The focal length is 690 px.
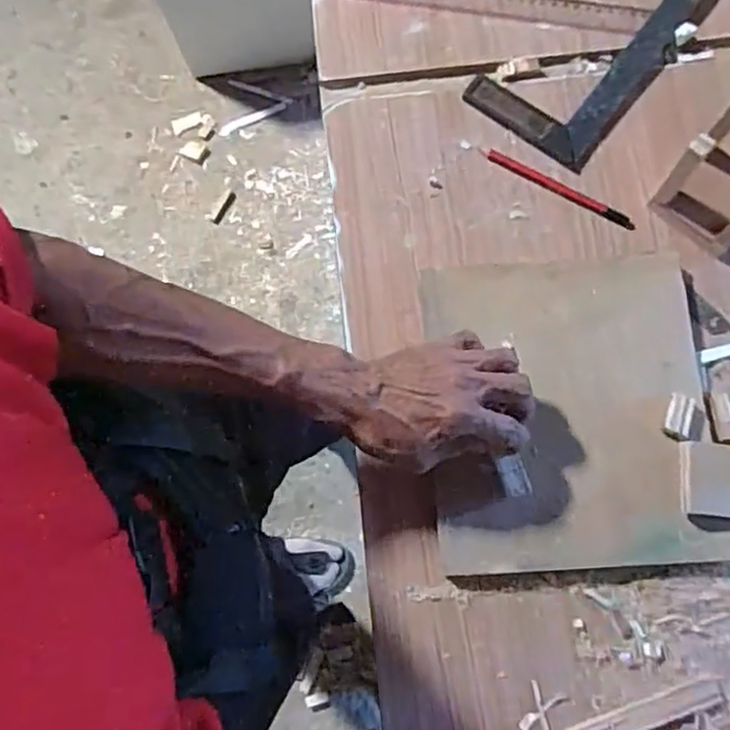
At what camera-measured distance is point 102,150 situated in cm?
145.9

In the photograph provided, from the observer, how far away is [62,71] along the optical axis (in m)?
1.531

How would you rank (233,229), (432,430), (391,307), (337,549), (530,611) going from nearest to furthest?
(432,430) → (530,611) → (391,307) → (337,549) → (233,229)

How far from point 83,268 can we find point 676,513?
0.427 meters

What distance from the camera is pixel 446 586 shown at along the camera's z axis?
1.677 ft

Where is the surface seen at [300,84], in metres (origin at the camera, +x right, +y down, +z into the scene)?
(-0.137, -0.597, 1.446)

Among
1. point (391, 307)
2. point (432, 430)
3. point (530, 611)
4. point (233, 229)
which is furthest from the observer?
point (233, 229)

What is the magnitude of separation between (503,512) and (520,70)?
38.2 centimetres

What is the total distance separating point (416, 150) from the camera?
58.9 centimetres

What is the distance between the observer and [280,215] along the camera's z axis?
139.6cm

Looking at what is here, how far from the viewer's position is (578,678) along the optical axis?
0.495m

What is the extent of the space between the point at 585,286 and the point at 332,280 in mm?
847

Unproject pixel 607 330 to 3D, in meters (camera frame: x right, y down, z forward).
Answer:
(0.189, -0.027, 0.534)

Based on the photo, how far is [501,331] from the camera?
1.779 ft

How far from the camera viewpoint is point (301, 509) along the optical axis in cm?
126.2

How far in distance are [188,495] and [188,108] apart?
1.243 metres

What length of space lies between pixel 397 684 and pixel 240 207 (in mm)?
1102

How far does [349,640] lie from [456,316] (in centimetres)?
84.6

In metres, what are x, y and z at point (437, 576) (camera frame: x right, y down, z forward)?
(0.054, 0.156, 0.513)

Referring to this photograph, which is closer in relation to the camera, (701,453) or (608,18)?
(701,453)

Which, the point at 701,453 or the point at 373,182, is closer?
the point at 701,453

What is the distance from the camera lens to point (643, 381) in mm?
520

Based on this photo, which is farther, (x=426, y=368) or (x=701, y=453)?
(x=701, y=453)
